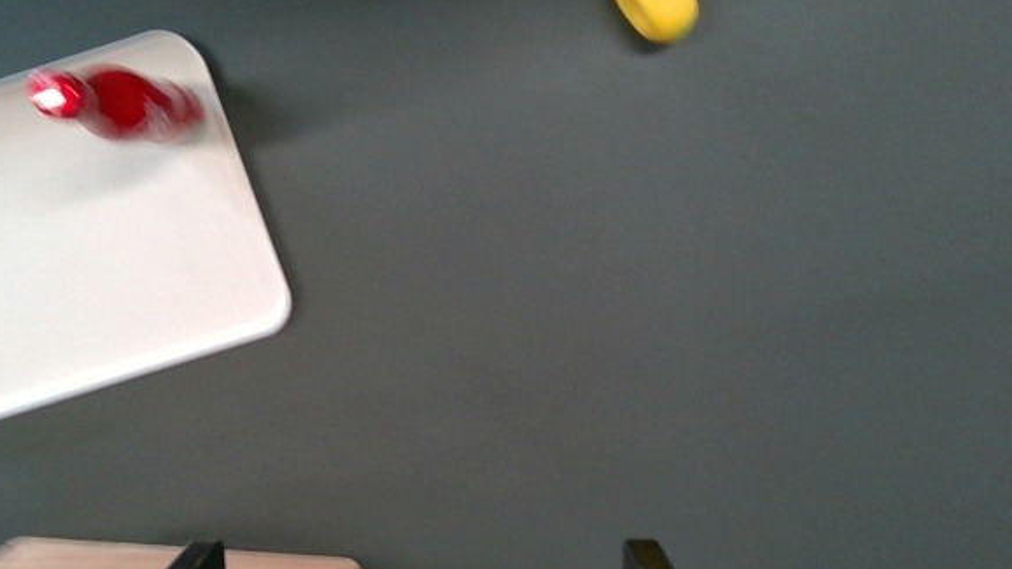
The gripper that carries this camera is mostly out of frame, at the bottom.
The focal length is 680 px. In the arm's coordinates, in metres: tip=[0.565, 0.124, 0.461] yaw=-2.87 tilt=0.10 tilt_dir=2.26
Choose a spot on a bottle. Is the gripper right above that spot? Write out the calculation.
Bottle: at (119, 102)
Spot straight below the gripper: (429, 269)
Offset right in the image ≈ -0.206 m
Offset up in the image ≈ 0.138 m
Image right, in the arm's axes = (cos(yaw), sin(yaw)) = (cos(-2.87), sin(-2.87)) = (-0.963, -0.268)
Image up, in the arm's axes = (-sin(yaw), cos(yaw)) = (0.268, -0.963)
Move = offset right × image right + offset up × image up = -0.206 × (-0.963, -0.268) + 0.138 × (0.268, -0.963) = (0.235, -0.078) m
Target = tip + move = (0.565, 0.124) + (0.235, -0.078) = (0.800, 0.046) m
Distance to move = √(0.235² + (-0.078)²) = 0.248 m
Lined up (within 0.02 m)? 0.248 ≥ 0.02, so no
